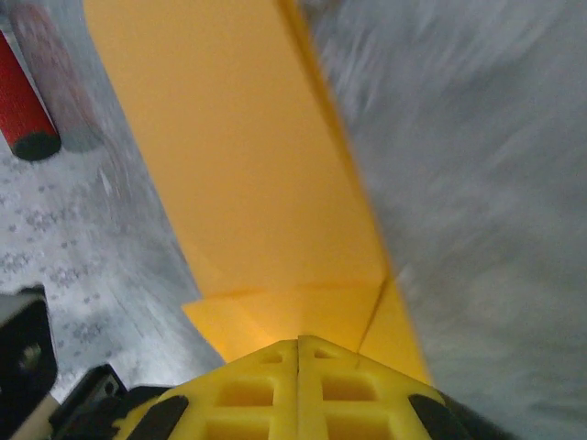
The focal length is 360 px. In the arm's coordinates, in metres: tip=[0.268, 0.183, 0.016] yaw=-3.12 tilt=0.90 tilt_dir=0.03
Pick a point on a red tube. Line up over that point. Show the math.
Red tube: pixel (29, 133)
Spot straight below the gripper: (310, 348)
Gap right in the picture ≈ -0.335 m
Gap up in the picture ≈ 0.012 m
Picture right, in the arm's axes = (cos(yaw), sin(yaw)) = (cos(-3.12), sin(-3.12)) = (-1.000, -0.022)
Picture up, in the arm's axes = (-sin(yaw), cos(yaw)) = (0.022, -1.000)
Move = gap right · picture right + gap up · picture up = -0.335 · (-1.000, -0.022) + 0.012 · (0.022, -1.000) = (0.335, -0.005) m
Target = tip + move = (0.268, 0.183) + (0.335, -0.005) = (0.603, 0.178) m
Length of the move = √(0.335² + (-0.005)²) = 0.335 m
Lined up already (within 0.02 m)? 0.335 ≥ 0.02, so no
